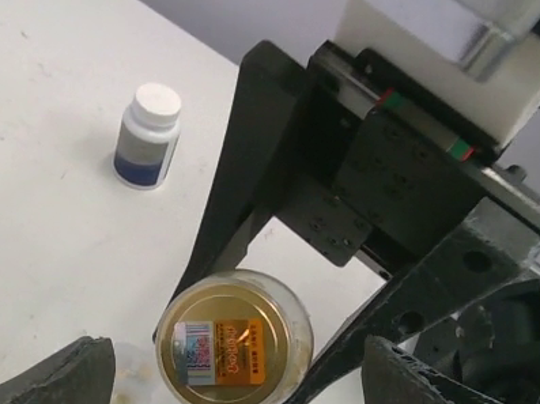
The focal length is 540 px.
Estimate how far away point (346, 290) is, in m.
0.510
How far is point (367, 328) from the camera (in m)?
0.180
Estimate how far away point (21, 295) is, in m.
0.400
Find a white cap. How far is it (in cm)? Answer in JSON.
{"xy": [158, 101], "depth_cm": 43.4}
